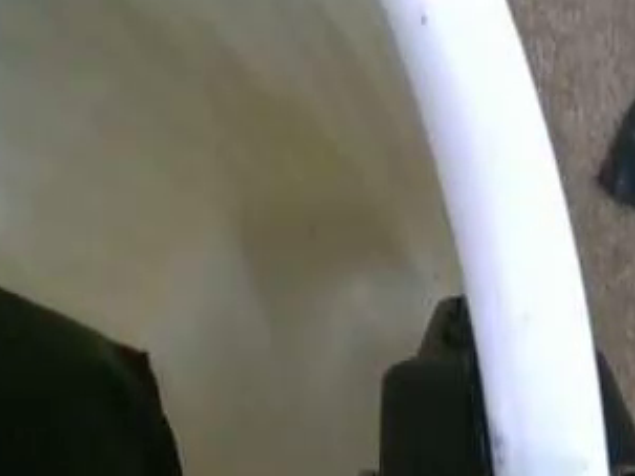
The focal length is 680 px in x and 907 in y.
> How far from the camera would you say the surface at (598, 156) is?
~30.8cm
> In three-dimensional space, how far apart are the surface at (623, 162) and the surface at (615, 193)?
~1.1cm
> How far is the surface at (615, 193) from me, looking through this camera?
~30.1cm
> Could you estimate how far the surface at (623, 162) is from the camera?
~30.1cm
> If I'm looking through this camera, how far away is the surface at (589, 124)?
~31.1cm
